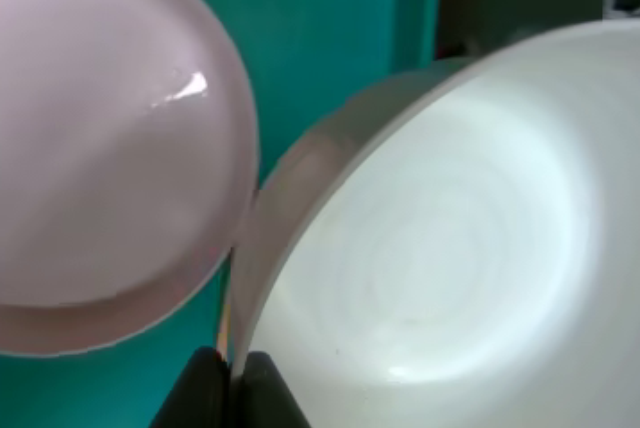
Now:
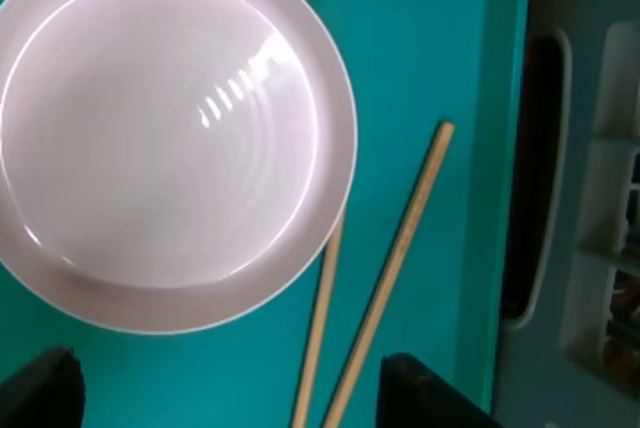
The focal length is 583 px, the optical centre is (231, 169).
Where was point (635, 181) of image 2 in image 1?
hidden
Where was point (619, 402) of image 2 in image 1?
hidden
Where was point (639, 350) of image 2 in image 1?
hidden
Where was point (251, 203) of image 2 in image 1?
[150, 215]
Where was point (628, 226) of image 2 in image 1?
hidden
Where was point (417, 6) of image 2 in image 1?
[325, 9]
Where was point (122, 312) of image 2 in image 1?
[8, 334]
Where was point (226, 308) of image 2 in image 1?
[122, 328]
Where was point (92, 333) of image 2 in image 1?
out of view
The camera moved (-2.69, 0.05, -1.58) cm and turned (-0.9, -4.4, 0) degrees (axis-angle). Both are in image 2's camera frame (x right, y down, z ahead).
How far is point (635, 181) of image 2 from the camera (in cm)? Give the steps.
In image 1: hidden, so can't triangulate
Depth ~ 25.3 cm
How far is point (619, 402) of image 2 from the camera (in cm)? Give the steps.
In image 1: hidden, so can't triangulate
Depth ~ 24.2 cm
